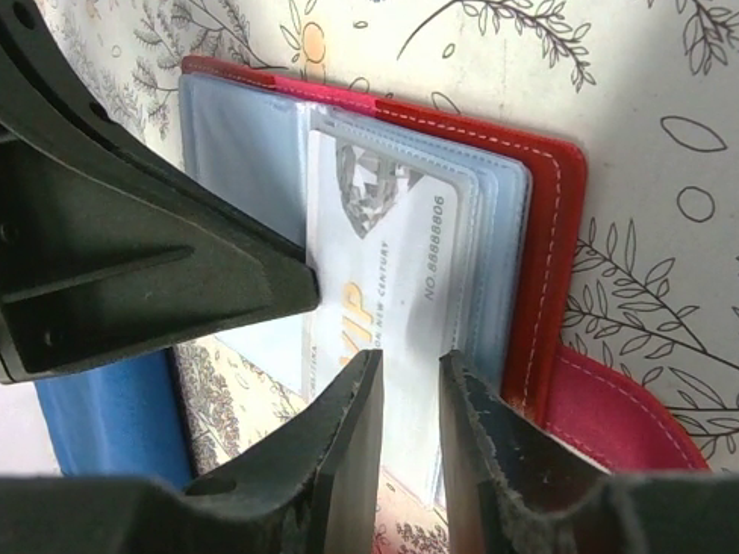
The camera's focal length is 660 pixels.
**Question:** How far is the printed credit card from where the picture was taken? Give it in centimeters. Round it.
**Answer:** It's about 15 centimeters away.

